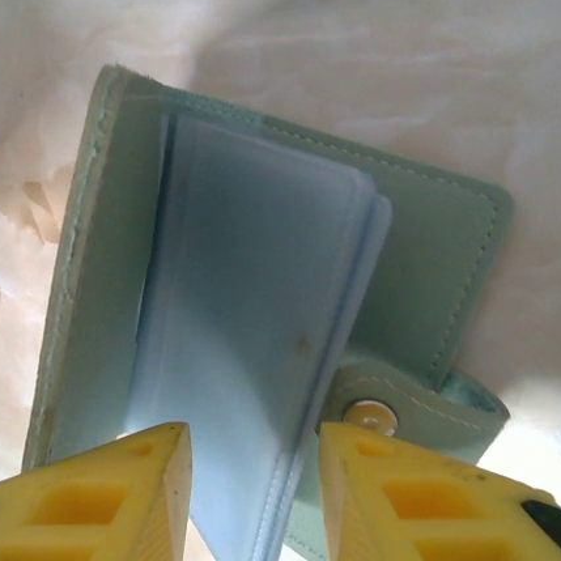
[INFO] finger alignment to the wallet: Right by 0.1 inches, up by 0.8 inches
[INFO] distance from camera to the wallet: 4.3 inches
